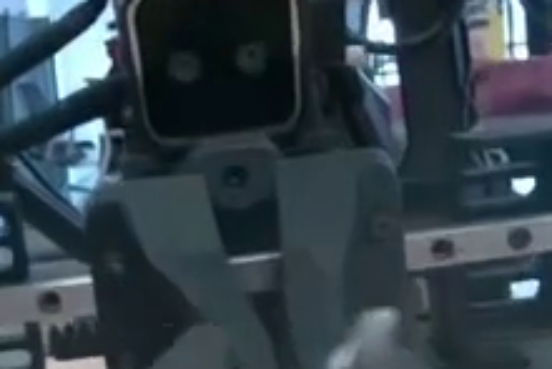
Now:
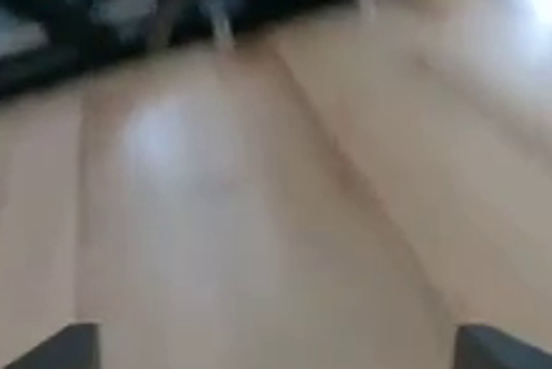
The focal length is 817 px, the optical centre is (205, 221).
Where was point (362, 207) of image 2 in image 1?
out of view
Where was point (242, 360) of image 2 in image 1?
out of view
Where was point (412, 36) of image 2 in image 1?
out of view
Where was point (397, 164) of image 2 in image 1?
out of view
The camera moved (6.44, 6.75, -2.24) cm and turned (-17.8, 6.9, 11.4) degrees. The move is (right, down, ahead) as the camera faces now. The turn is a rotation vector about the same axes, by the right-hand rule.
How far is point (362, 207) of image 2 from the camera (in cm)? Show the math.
Same point in image 1: out of view, so can't triangulate
Estimated depth ≈ 35.6 cm
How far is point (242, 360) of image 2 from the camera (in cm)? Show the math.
Same point in image 1: out of view, so can't triangulate
Estimated depth ≈ 29.5 cm
